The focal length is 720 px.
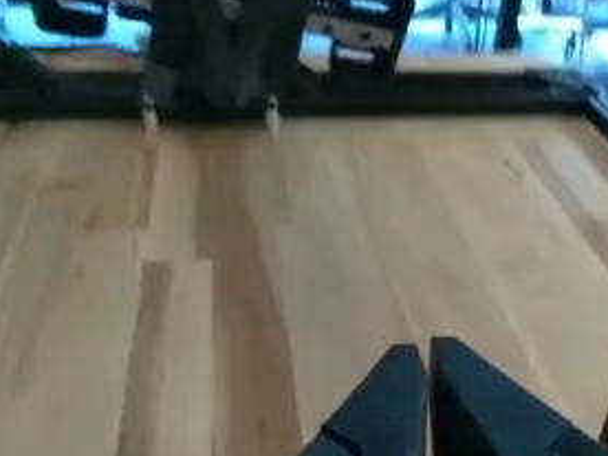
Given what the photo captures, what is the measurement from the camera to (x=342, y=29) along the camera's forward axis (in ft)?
1.220

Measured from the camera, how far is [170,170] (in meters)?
0.578

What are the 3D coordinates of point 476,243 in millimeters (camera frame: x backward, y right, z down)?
(-503, 124, 11)

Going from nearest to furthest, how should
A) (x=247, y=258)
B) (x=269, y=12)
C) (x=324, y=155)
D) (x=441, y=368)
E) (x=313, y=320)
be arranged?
(x=441, y=368) < (x=269, y=12) < (x=313, y=320) < (x=247, y=258) < (x=324, y=155)

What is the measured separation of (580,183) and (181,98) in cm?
35.4

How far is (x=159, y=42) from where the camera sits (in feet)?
1.161

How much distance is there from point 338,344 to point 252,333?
50mm

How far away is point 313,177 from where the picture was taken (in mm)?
579

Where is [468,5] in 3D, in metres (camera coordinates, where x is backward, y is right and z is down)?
(-3.289, 0.768, -1.033)

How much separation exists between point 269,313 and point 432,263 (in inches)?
4.77

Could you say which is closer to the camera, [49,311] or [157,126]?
[49,311]

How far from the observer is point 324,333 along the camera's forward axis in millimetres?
418

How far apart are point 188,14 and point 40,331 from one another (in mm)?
199

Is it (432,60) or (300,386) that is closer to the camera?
(300,386)

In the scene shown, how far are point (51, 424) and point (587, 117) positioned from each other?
0.566 metres

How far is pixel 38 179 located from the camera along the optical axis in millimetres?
562

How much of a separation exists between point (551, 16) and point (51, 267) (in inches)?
133.07

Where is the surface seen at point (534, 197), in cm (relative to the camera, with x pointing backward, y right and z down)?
(-56.1, 18.5, -2.5)

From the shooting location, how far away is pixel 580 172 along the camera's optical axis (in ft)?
1.969

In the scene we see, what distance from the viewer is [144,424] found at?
14.18 inches

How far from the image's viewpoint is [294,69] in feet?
1.199

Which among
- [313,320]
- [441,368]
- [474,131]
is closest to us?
[441,368]

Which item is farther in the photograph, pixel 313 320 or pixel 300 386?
pixel 313 320
